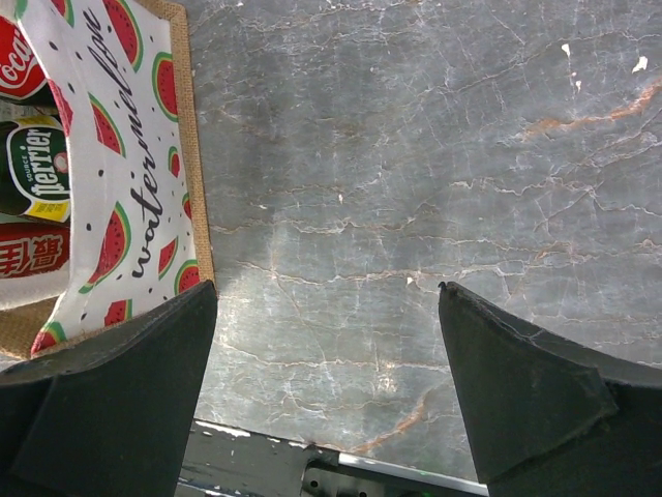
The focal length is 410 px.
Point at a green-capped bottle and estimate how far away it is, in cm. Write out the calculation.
Location: (33, 154)
Opposite edges: (35, 117), (35, 217)
Apparent span = 217 - 117 = 100 px
Real span: about 4.9 cm
Depth = focal length * real span / apparent span = 410 * 4.9 / 100 = 20.1 cm
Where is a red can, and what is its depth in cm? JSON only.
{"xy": [24, 87], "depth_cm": 19.2}
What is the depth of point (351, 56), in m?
0.281
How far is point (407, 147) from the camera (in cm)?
28.6
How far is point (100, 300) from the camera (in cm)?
20.5
